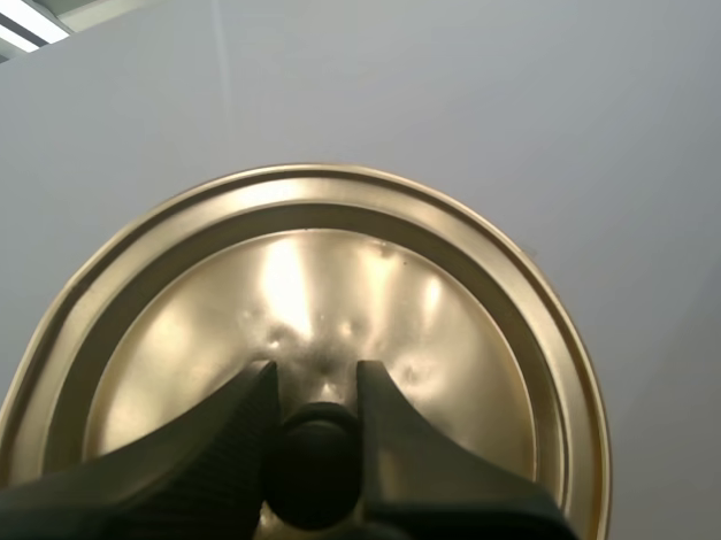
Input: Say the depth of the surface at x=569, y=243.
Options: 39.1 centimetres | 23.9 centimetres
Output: 39.1 centimetres
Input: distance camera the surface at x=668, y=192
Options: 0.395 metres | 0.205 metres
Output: 0.395 metres
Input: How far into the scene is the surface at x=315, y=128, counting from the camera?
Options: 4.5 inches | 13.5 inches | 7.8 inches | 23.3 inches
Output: 13.5 inches
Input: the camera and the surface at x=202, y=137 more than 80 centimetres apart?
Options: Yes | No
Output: No
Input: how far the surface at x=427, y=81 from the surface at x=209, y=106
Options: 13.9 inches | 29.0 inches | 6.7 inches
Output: 6.7 inches
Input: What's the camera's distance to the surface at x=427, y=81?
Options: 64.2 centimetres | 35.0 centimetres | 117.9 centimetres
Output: 35.0 centimetres
